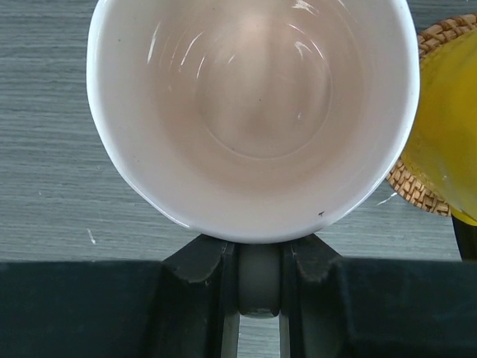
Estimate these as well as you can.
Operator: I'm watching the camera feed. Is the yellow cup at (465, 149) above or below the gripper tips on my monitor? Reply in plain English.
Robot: In the image, the yellow cup at (465, 149) is above the gripper tips.
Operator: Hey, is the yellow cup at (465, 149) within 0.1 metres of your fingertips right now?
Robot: yep
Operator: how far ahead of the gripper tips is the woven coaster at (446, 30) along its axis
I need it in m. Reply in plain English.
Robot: The fingertips would draw level with the woven coaster at (446, 30) after a forward move of 0.077 metres.
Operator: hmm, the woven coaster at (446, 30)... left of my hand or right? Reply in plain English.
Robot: To reach the woven coaster at (446, 30), the hand has to go right.
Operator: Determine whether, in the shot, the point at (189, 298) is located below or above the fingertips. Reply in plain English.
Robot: The point at (189, 298) appears below the fingertips in the shot.
